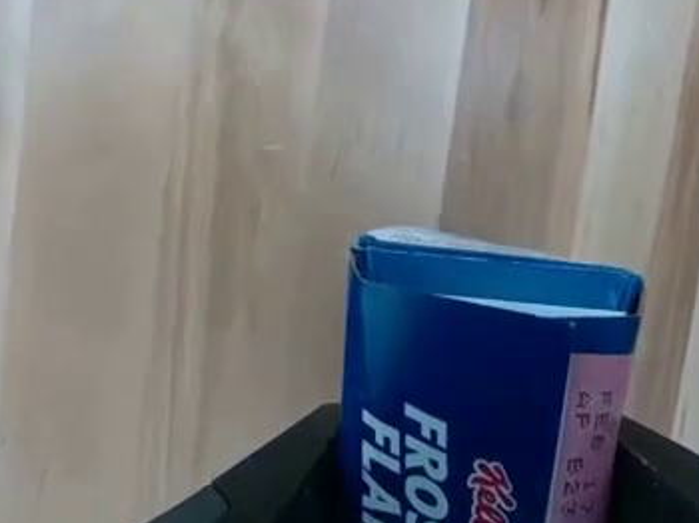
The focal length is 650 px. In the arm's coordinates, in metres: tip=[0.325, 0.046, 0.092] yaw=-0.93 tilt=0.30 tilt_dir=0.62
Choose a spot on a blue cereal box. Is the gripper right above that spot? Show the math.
Blue cereal box: at (490, 326)
Where the gripper would land: (471, 436)
Offset right in the image ≈ 0.000 m
Offset up in the image ≈ 0.020 m
Image right, in the arm's axes = (cos(yaw), sin(yaw)) = (cos(-0.93), sin(-0.93)) = (0.598, -0.802)
Image up, in the arm's axes = (-sin(yaw), cos(yaw)) = (0.802, 0.598)
Move = offset right * image right + offset up * image up = 0.000 * (0.598, -0.802) + 0.020 * (0.802, 0.598) = (0.016, 0.012) m
Target = tip + move = (0.325, 0.046) + (0.016, 0.012) = (0.341, 0.058) m
Length of the move = sqrt(0.016^2 + 0.012^2) = 0.02000 m
Lined up (within 0.02 m)? 0.02000 >= 0.02, so no
